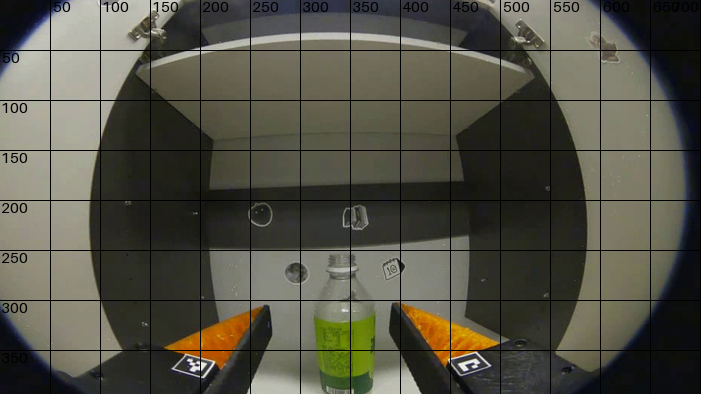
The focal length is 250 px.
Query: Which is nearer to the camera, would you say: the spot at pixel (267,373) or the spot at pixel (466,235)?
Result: the spot at pixel (267,373)
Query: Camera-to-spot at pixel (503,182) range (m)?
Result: 0.317 meters
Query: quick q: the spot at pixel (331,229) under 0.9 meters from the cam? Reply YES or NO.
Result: YES
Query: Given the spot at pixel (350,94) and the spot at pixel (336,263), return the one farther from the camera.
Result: the spot at pixel (350,94)
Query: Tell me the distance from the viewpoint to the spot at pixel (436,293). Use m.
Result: 0.396 meters
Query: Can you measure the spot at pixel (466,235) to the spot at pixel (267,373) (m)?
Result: 0.434 meters
